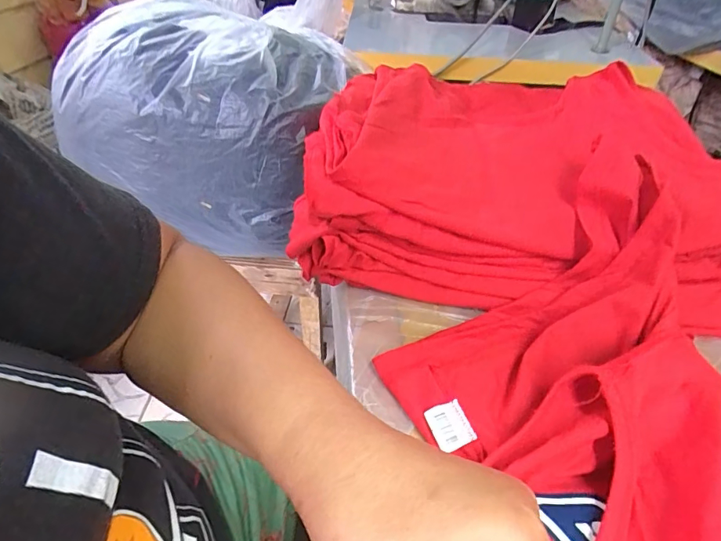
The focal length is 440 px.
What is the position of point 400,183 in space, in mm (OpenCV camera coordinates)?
(39, -82, 417)

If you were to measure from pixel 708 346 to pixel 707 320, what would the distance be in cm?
2.5

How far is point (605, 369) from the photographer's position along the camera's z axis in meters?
0.32

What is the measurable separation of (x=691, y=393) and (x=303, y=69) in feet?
2.03

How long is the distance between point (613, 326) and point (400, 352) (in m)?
0.19

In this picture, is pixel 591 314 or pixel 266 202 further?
pixel 266 202

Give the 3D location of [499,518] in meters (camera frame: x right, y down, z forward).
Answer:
(0.042, 0.075, 0.132)

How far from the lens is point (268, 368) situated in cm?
19.9

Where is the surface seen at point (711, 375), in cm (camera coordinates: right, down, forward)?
(26.5, 7.9, 32.5)

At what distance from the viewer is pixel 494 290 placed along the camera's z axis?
0.44 meters

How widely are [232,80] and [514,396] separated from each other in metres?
0.54

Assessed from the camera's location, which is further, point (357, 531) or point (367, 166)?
point (367, 166)

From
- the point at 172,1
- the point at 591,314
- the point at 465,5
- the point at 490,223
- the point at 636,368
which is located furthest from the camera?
the point at 465,5

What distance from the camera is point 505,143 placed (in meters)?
0.54

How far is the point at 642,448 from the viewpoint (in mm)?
294

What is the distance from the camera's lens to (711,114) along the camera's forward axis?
1.08 m

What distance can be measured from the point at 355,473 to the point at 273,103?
56.8 centimetres

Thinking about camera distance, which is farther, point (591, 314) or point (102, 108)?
point (102, 108)

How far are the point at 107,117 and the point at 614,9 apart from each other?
2.663 ft

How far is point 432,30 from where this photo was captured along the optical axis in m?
0.86

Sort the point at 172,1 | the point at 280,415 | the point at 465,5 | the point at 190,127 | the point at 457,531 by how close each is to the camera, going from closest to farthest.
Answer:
the point at 457,531, the point at 280,415, the point at 190,127, the point at 172,1, the point at 465,5

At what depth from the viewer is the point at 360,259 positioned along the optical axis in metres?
0.44

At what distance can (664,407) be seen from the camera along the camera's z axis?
1.033 feet
